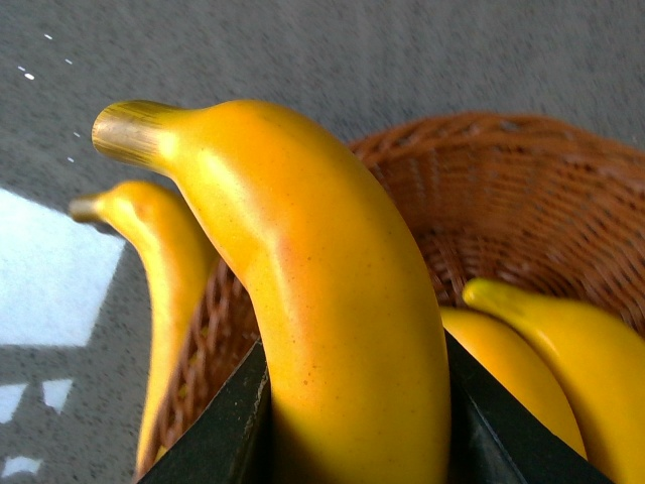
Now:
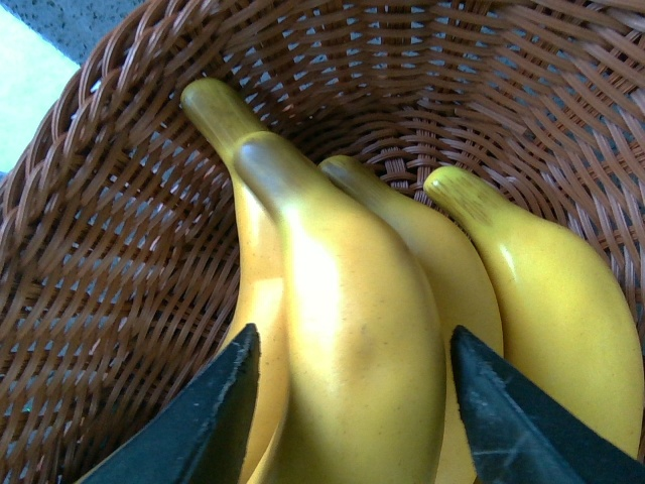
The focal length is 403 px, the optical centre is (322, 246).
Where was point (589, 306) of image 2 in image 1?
[623, 361]
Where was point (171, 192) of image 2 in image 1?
hidden
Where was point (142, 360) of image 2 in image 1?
out of view
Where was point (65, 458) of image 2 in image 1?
out of view
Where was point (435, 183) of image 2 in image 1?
[471, 294]
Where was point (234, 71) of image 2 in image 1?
hidden
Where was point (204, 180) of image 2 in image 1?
hidden
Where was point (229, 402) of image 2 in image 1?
on the gripper
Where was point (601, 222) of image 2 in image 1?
[608, 283]
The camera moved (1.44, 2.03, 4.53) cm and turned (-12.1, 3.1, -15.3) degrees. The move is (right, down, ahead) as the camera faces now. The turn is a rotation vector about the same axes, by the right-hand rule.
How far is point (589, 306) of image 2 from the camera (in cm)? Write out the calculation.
In image 1: (623, 361)
Lens distortion: small
With the camera's turn undone = (623, 361) rotated by (12.1, -3.1, 15.3) degrees = (550, 337)
Shift in x = 550 − 589 = -39 px
Pixels from centre = 550 − 322 = 228 px
Depth = (focal length × move right − pixels from centre × move ahead) ÷ shift = (403 × 1.44 − 228 × 4.53) ÷ (-39) = (580.32 − 1032.84) ÷ (-39) = -452.52 ÷ (-39) = 11.6 cm
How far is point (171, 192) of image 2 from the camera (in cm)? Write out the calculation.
In image 1: hidden, so can't triangulate
Estimated depth ≈ 15.0 cm
